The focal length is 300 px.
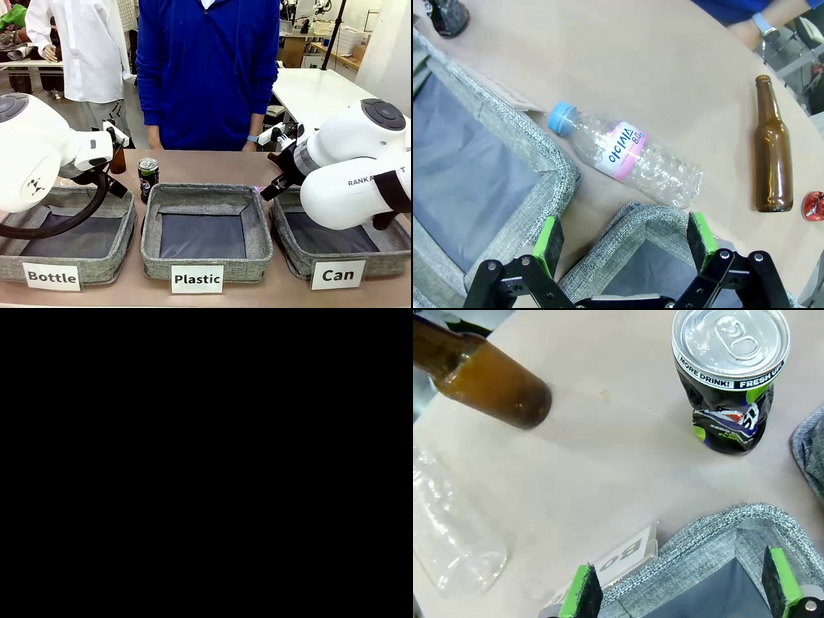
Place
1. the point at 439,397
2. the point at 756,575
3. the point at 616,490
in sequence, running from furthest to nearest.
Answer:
the point at 439,397 → the point at 616,490 → the point at 756,575

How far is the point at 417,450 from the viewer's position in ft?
1.161

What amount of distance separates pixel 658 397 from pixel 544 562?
0.186 meters

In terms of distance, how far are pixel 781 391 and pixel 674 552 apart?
6.72 inches

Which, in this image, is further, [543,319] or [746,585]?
[543,319]

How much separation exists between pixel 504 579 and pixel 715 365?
10.96 inches

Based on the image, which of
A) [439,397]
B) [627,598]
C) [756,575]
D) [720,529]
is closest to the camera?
[720,529]

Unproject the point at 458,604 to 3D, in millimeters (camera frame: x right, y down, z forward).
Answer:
(-193, 164, 296)

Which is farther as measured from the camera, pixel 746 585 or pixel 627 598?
pixel 627 598

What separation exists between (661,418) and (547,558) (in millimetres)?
166

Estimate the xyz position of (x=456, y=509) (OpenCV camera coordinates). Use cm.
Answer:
(-18.9, 5.0, 31.4)

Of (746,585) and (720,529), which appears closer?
(720,529)

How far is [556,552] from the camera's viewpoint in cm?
26.8

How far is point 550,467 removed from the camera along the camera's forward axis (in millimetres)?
283

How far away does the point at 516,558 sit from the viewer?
280 millimetres

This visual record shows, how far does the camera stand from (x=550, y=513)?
0.904 feet

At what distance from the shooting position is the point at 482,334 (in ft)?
3.374

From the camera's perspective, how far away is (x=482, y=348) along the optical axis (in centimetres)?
21.1

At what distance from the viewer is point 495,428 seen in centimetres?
31.2

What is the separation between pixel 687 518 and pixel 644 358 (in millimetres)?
153

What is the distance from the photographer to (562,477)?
0.278 meters

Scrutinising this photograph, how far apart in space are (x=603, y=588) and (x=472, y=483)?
0.216 metres

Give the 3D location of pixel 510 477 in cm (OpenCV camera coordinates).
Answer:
(-11.1, 1.3, 29.6)
